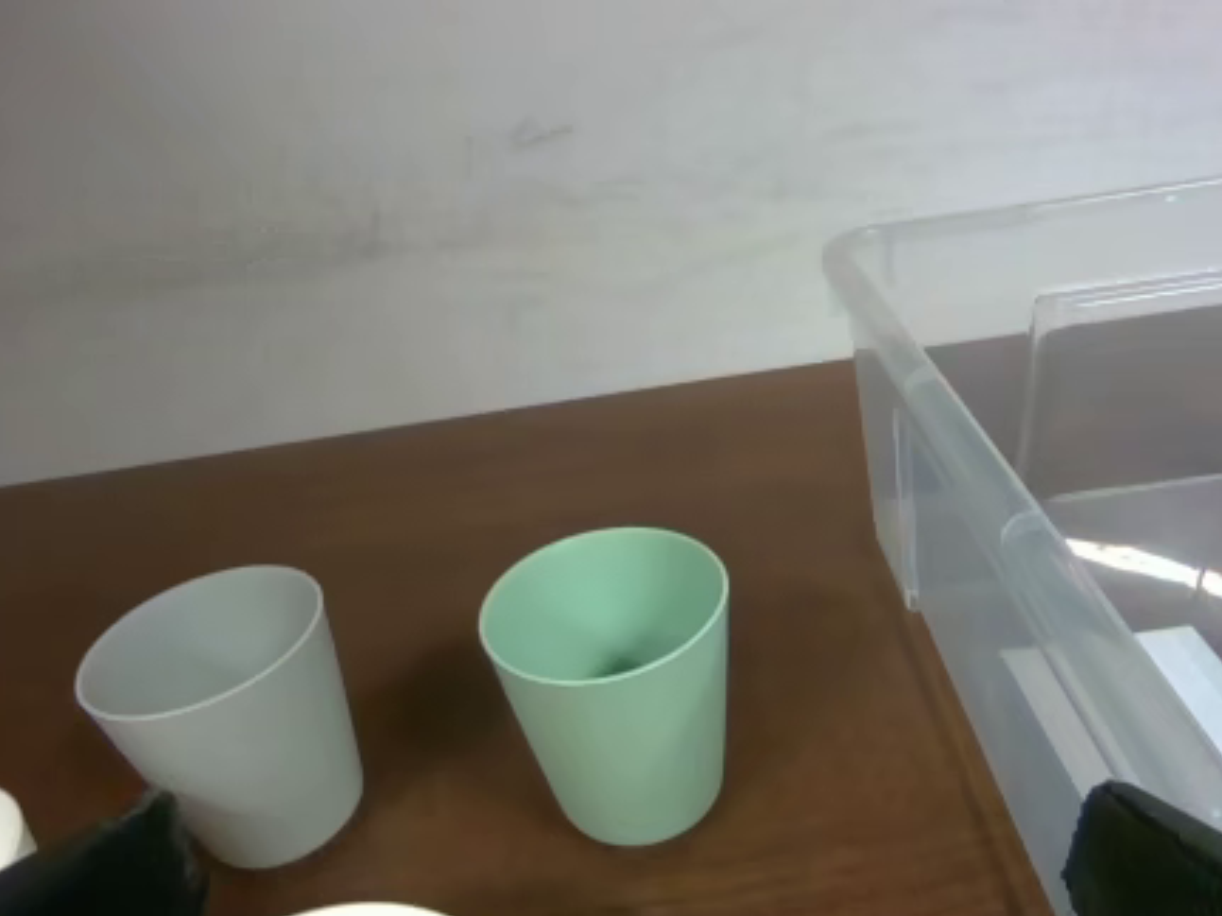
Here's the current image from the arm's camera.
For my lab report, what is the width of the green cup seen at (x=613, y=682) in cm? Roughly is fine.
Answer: 7
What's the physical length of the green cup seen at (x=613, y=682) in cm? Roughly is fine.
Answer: 10
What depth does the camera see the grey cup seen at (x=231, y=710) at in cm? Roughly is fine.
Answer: 27
